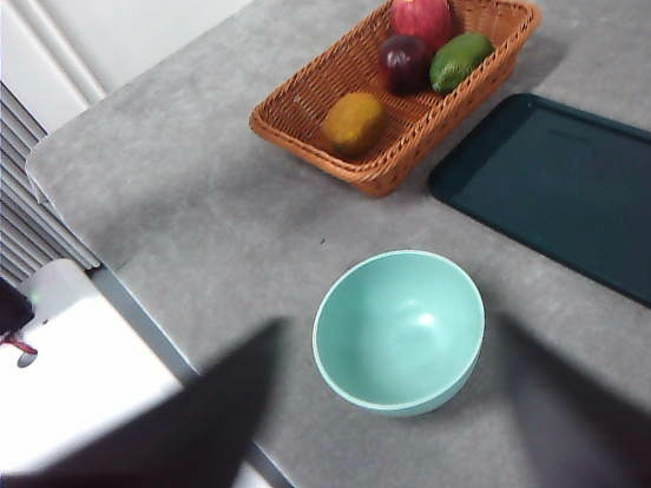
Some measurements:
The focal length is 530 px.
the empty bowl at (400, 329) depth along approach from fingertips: 10 inches
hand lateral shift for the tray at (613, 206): Right 7 inches
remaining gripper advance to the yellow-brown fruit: 16 inches
